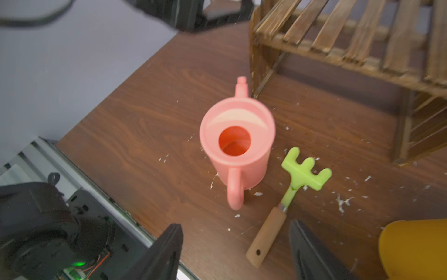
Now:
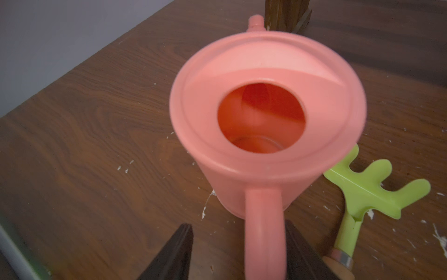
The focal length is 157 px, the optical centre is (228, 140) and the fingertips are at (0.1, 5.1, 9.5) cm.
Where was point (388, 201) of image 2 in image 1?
[315, 181]
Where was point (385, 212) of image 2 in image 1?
[312, 187]
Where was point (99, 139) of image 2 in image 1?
[145, 140]
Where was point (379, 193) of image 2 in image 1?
[310, 176]
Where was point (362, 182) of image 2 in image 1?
[302, 170]
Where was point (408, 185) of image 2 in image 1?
[321, 171]
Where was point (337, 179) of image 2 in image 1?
[289, 168]
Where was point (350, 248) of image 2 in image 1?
[287, 203]
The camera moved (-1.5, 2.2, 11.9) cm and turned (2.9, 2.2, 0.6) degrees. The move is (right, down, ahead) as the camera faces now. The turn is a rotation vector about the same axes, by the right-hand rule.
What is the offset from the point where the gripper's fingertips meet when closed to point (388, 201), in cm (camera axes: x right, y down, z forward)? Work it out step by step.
Same point in image 1: (315, 181)
Lens distortion: small
Without the rotation = (315, 181) rotated by (-2.9, -2.2, -0.6) degrees = (309, 188)
Disparity in x = 309 - 388 = -79 px
Pixels from centre = 309 - 228 = 81 px
Depth = (focal length × move right - pixels from centre × move ahead) / disparity = (157 × (-1.5) - 81 × 11.9) / (-79) = (-235.5 - 963.9) / (-79) = -1199.4 / (-79) = 15.2 cm
Right of the camera ≈ 15.5 cm
Down from the camera ≈ 5.5 cm
From the fingertips = (right, down, depth) - fingertips = (15.5, 5.5, 15.2) - (0.1, 5.1, 9.5) = (15.4, 0.4, 5.7) cm
Would the fingertips close on that exact spot? no
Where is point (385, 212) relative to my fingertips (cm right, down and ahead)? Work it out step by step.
Same point in image 1: (312, 187)
Lens distortion: small
Without the rotation = (312, 187) rotated by (-2.9, -2.2, -0.6) degrees = (306, 194)
Disparity in x = 306 - 385 = -79 px
Pixels from centre = 306 - 228 = 78 px
Depth = (focal length × move right - pixels from centre × move ahead) / disparity = (157 × (-1.5) - 78 × 11.9) / (-79) = (-235.5 - 928.2) / (-79) = -1163.7 / (-79) = 14.7 cm
Right of the camera ≈ 14.7 cm
Down from the camera ≈ 6.3 cm
From the fingertips = (right, down, depth) - fingertips = (14.7, 6.3, 14.7) - (0.1, 5.1, 9.5) = (14.6, 1.2, 5.2) cm
Would the fingertips close on that exact spot? no
